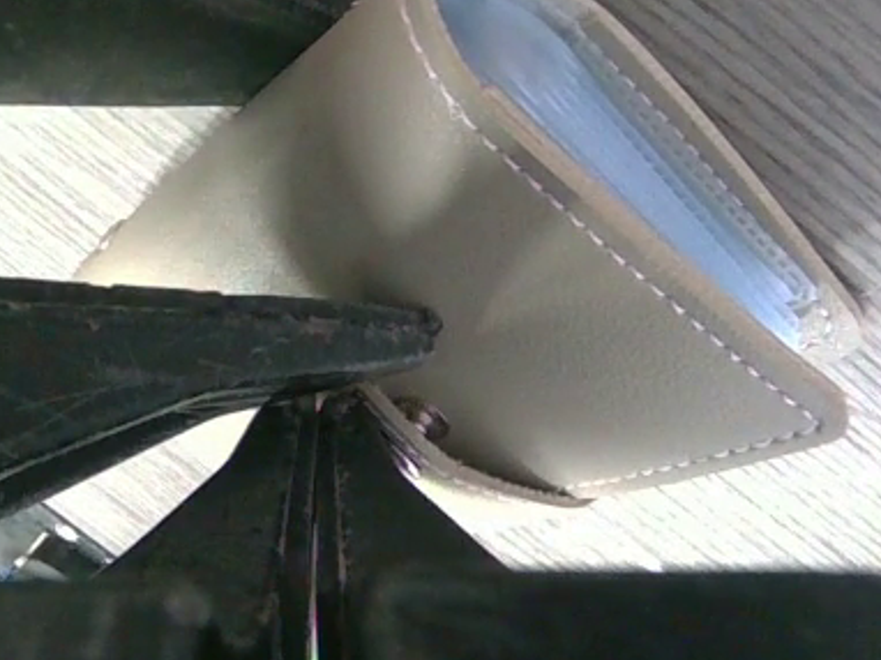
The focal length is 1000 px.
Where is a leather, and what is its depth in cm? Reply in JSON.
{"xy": [388, 188], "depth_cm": 11.2}
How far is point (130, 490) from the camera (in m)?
0.26
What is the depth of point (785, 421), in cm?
11.2
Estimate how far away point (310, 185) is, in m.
0.12
